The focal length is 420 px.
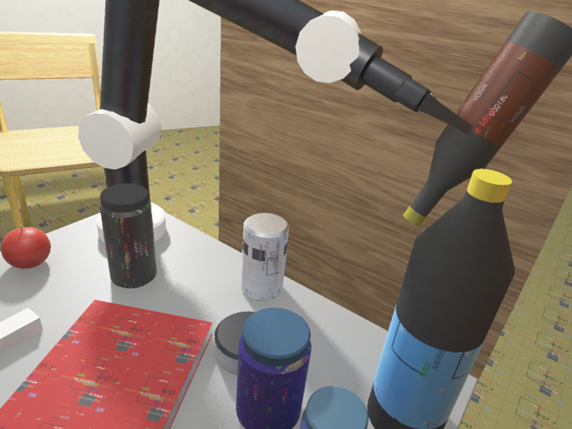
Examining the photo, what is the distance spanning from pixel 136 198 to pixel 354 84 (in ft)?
1.140

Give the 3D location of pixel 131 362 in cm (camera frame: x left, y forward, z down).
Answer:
(18.2, 50.0, 17.5)

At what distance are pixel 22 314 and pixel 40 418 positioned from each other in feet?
0.556

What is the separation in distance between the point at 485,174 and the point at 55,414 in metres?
0.476

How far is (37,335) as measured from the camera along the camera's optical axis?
0.551 metres

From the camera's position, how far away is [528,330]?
169.1 cm

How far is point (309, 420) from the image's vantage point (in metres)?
0.369

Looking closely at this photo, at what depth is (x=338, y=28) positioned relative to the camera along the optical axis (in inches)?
22.56

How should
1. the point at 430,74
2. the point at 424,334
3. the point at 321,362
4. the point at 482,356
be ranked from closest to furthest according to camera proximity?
1. the point at 424,334
2. the point at 321,362
3. the point at 430,74
4. the point at 482,356

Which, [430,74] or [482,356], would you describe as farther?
[482,356]

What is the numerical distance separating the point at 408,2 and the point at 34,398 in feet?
2.425

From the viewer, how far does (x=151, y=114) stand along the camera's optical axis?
0.696 m

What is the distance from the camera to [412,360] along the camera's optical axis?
0.403m

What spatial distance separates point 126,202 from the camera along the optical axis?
1.878 feet

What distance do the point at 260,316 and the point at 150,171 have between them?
7.825 ft

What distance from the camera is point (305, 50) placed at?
1.950ft

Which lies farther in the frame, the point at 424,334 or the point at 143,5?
the point at 143,5

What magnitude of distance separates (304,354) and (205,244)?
0.393 metres

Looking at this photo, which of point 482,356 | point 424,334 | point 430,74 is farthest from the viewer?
point 482,356

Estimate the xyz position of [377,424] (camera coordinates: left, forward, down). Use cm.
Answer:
(-10.3, 47.0, 23.6)

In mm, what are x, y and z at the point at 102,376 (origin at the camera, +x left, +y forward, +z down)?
(208, 480, 183)

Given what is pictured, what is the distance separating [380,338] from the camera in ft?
1.967
